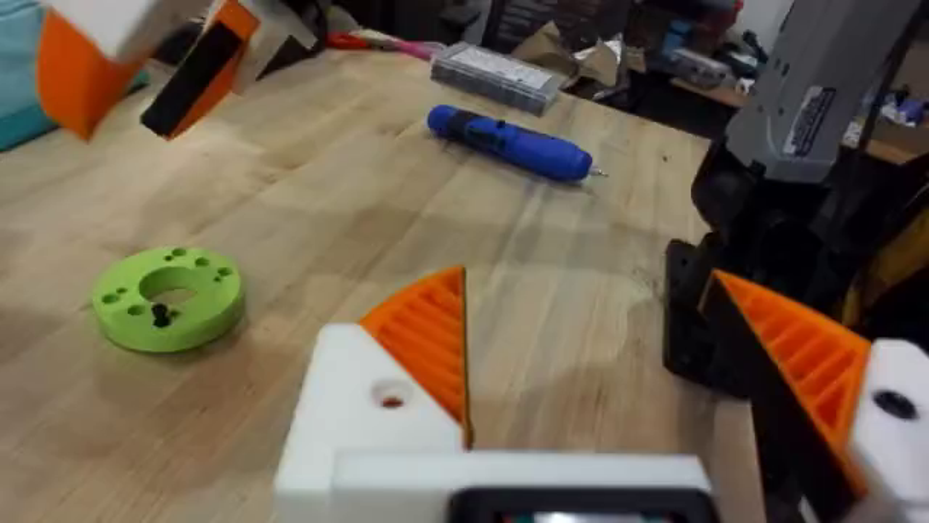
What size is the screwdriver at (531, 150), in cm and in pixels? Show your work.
Real span ~ 21.1 cm
Opposite edges: (427, 116), (593, 171)
Apparent span = sqrt((593 - 427)**2 + (171 - 116)**2) = 175 px
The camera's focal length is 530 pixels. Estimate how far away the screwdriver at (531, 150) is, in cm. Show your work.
Distance from the camera = focal length * real span / apparent span = 530 * 21.1 / 175 = 63.9 cm
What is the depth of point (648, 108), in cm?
169.0
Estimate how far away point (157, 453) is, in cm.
28.0
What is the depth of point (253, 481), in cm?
27.9
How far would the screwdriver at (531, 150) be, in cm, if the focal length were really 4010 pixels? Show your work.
Distance from the camera = focal length * real span / apparent span = 4010 * 21.1 / 175 = 483.5 cm
